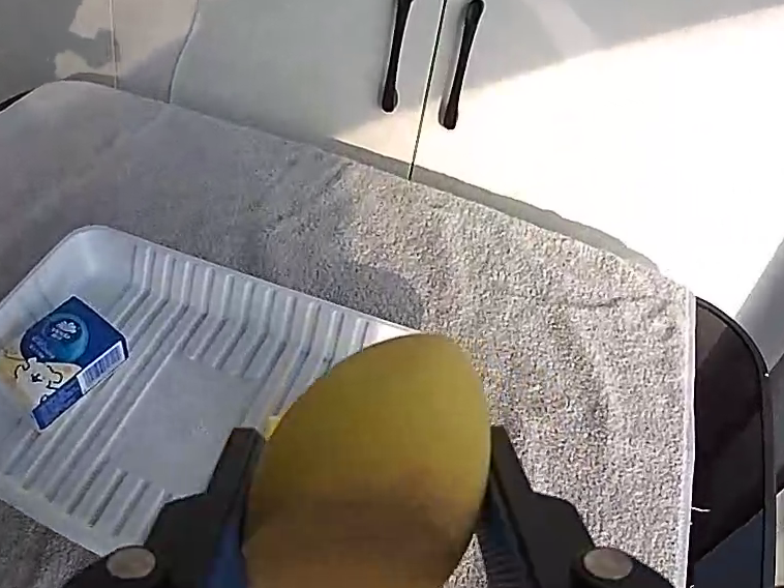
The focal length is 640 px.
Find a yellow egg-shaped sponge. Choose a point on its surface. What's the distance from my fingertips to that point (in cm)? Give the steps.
Where the fingertips would meet: at (370, 458), depth ≈ 12.9 cm
Yellow egg-shaped sponge: at (365, 493), depth ≈ 9.0 cm
Ahead = object depth − fingertip depth = 9.0 − 12.9 = -3.9 cm
Right of the fingertips ≈ -0.1 cm
Down from the fingertips ≈ -0.6 cm
Distance = √(ahead² + right² + down²) = √((-3.9)² + (-0.1)² + (-0.6)²) = 3.9 cm
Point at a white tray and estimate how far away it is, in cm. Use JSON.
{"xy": [221, 348], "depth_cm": 38.9}
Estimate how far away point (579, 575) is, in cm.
7.3
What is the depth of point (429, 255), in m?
0.481
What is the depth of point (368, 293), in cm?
44.5
